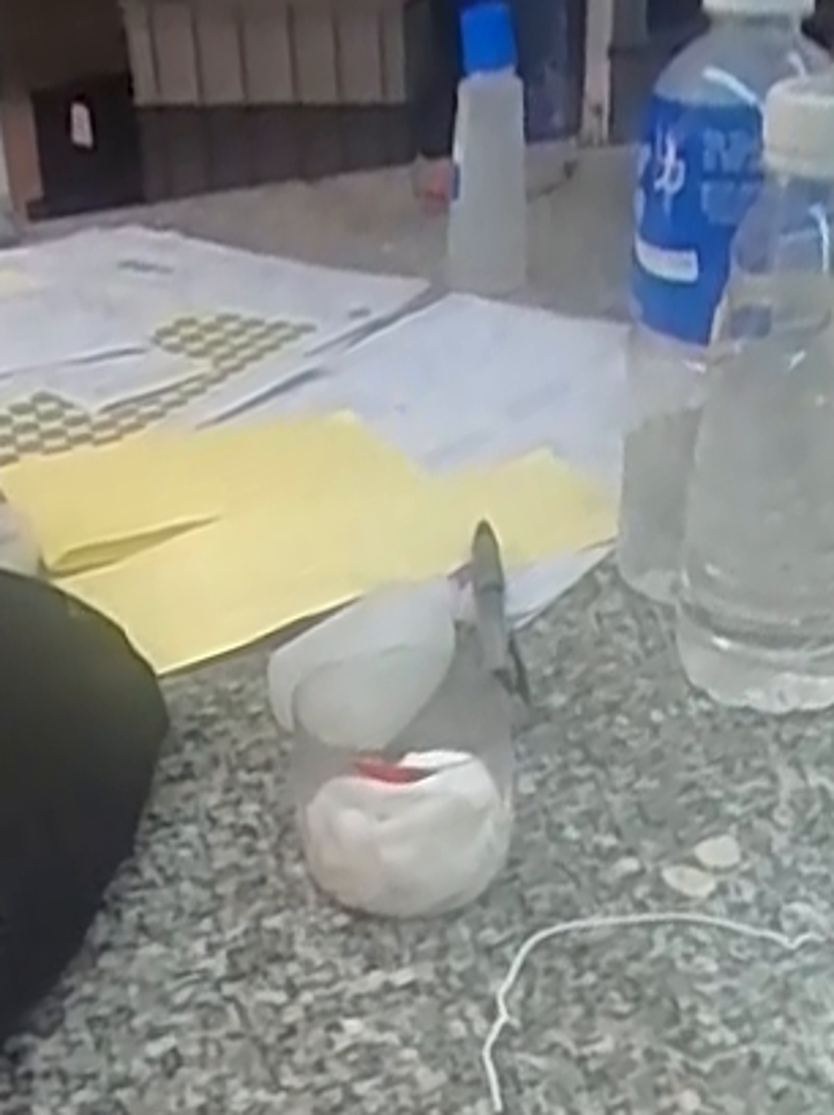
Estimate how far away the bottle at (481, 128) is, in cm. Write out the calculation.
Edges: (486, 0), (486, 293)
Real size ~ 14.8 cm
Size in the image = 293 - 0 = 293 px
Focal length ~ 1590 px
Depth = focal length * real size / size in the image = 1590 * 14.8 / 293 = 80.3 cm
